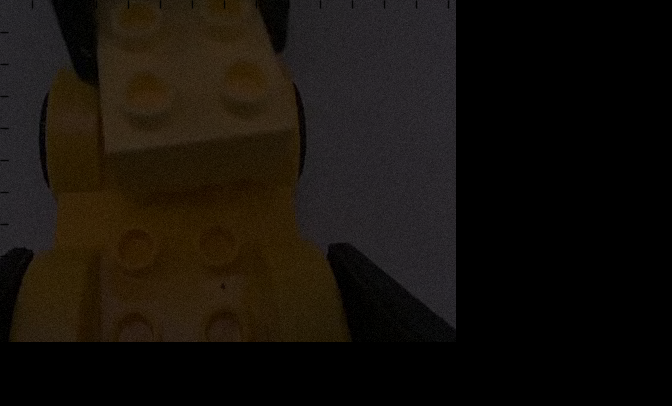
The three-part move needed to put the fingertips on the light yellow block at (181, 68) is 1 millimetre left, 41 millimetres up and 11 millimetres forward.
